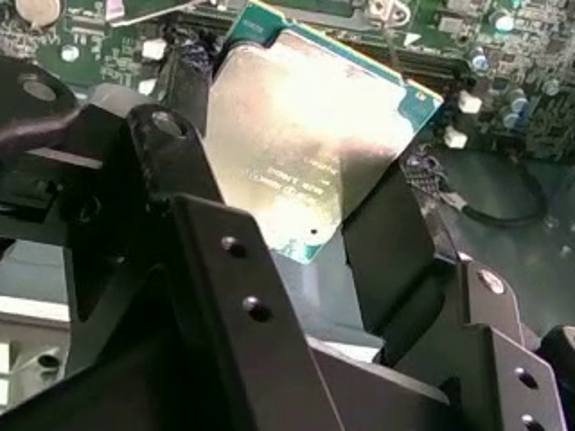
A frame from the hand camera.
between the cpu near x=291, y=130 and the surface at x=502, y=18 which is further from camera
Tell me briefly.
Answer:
Probably the surface at x=502, y=18.
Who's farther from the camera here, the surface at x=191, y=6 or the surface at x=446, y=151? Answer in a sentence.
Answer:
The farther one is the surface at x=446, y=151.
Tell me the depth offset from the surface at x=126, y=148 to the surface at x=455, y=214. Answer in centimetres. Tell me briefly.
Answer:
About 22.1 cm further away.
